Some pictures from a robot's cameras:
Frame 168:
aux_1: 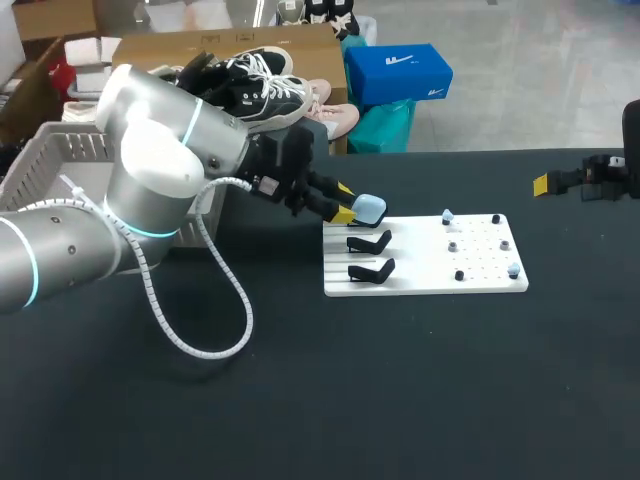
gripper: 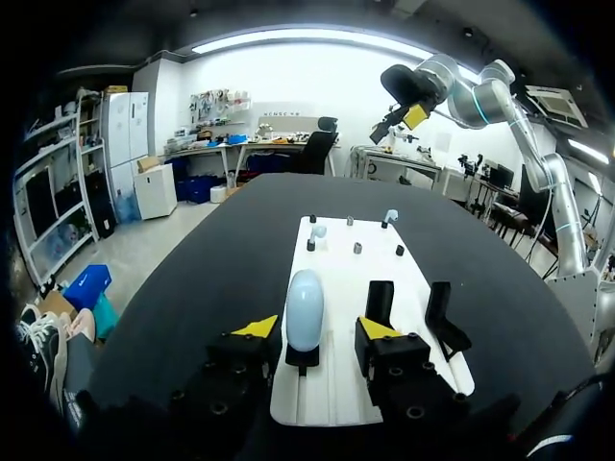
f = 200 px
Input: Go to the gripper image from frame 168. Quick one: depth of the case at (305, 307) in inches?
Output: 4.4
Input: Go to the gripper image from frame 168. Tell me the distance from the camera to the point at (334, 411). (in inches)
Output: 3.8
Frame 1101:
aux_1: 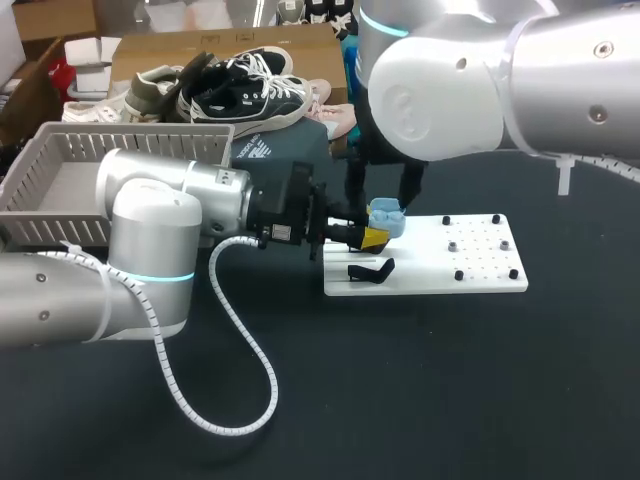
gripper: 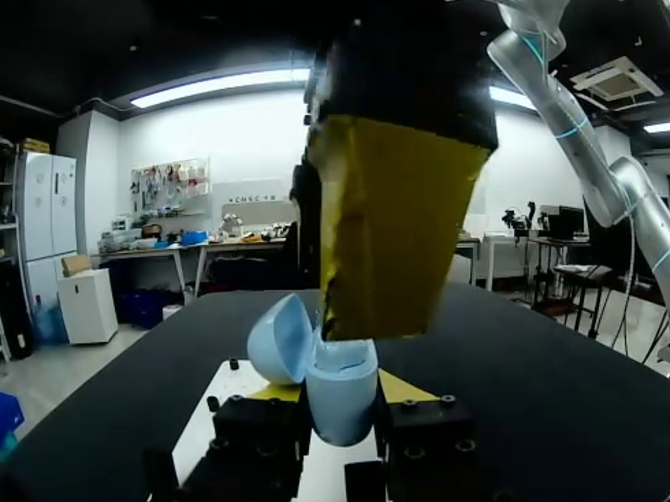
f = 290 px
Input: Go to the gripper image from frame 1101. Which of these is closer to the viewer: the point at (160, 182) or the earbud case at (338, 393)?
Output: earbud case at (338, 393)
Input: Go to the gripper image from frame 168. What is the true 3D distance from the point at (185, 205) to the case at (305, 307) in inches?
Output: 115.7
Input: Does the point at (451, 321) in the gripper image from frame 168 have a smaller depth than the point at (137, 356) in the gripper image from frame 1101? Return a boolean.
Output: true
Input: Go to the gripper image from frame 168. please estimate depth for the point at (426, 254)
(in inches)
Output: 11.3
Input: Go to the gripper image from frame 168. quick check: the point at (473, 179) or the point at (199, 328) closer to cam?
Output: point at (199, 328)
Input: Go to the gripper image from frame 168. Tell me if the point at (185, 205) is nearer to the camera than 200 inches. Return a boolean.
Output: true
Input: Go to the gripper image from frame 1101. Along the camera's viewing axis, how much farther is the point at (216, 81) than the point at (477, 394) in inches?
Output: 86.2
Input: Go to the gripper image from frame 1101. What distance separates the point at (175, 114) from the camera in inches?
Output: 114.5
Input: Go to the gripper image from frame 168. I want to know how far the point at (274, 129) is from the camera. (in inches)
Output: 102.1
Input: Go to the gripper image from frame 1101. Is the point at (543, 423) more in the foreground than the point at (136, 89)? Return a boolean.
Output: true
